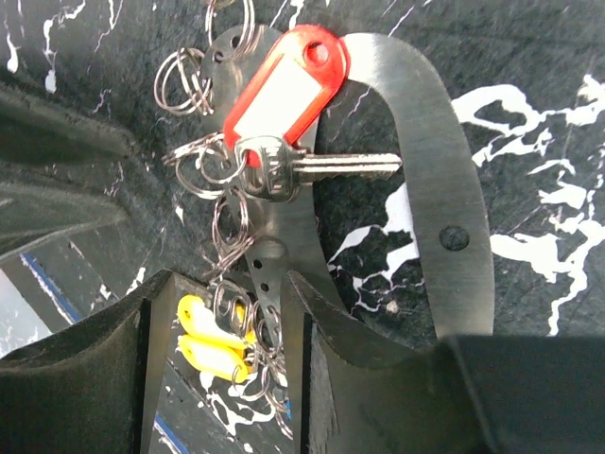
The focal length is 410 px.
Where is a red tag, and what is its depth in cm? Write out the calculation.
Pixel: (291, 89)
Edge pixels: (260, 134), (330, 32)
Size in the image = √((330 - 260)² + (134 - 32)²) = 124 px
Actual size ≈ 3.5 cm
Distance = focal length · actual size / size in the image = 410 · 3.5 / 124 = 11.6 cm
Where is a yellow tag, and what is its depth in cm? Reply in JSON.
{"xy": [216, 359], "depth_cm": 20.5}
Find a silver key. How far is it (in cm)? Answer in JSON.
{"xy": [291, 167], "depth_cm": 13.2}
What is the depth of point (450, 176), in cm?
11.1
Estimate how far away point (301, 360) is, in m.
0.094
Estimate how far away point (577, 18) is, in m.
0.085
